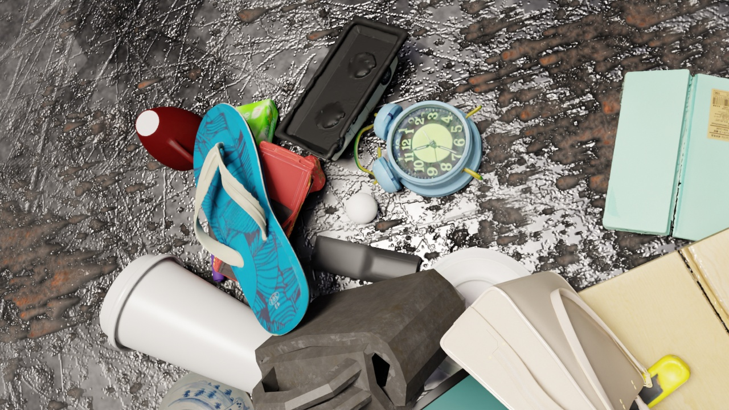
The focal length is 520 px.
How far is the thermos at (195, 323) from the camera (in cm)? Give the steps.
Edge pixels: (108, 290), (264, 342)
True span parallel to the image plane: about 20.5 cm
Apparent span = sqrt((264 - 108)^2 + (342 - 290)^2) = 164 px
Distance from the camera = focal length * true span / apparent span = 520 * 20.5 / 164 = 65.0 cm
